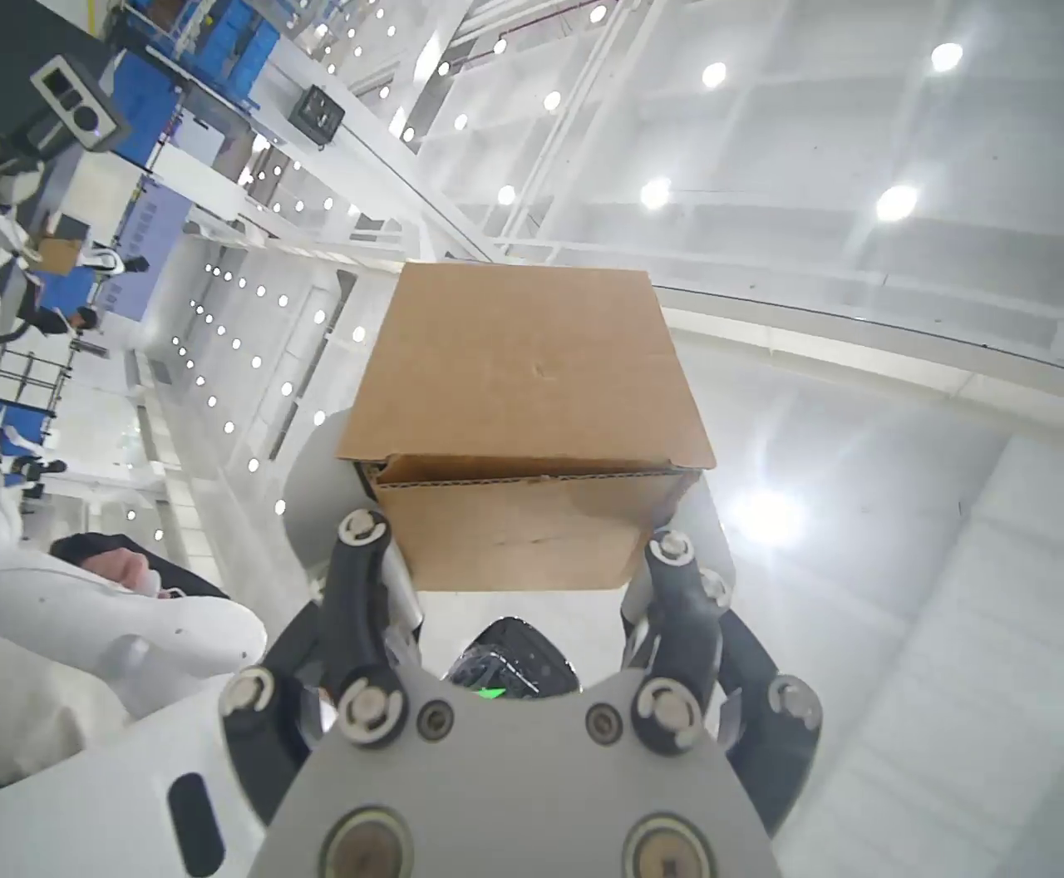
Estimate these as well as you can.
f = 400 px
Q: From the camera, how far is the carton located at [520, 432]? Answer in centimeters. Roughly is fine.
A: 9 cm
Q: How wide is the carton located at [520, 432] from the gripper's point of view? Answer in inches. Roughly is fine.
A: 3 in
